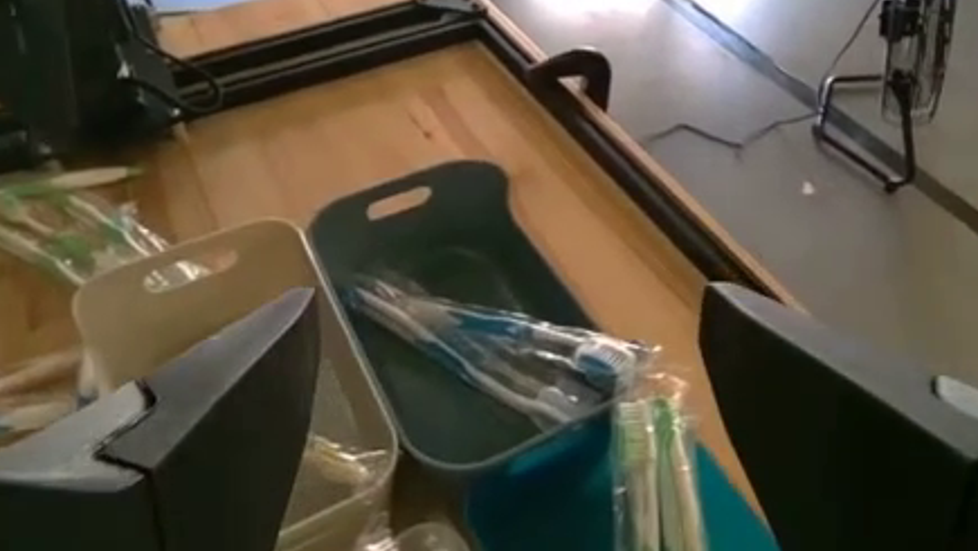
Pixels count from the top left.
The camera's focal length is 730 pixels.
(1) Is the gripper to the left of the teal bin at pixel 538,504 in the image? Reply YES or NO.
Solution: YES
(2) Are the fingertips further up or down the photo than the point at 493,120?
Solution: down
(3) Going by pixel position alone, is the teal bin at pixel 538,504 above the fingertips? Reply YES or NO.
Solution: NO
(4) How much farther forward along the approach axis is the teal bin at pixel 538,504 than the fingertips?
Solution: 20.9 centimeters
